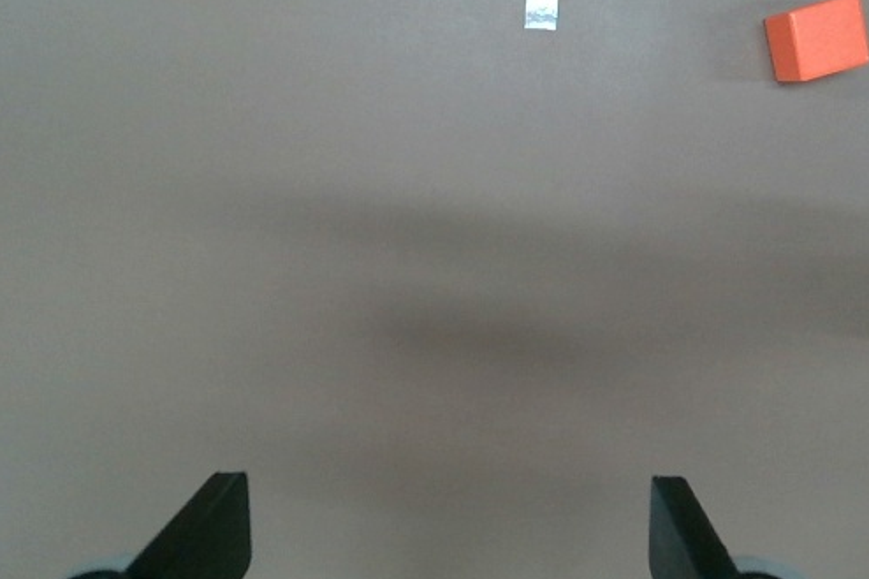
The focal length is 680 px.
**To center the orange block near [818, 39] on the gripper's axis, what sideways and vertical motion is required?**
right 23.2 cm; up 16.8 cm

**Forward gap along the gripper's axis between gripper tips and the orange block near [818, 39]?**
around 31.6 cm

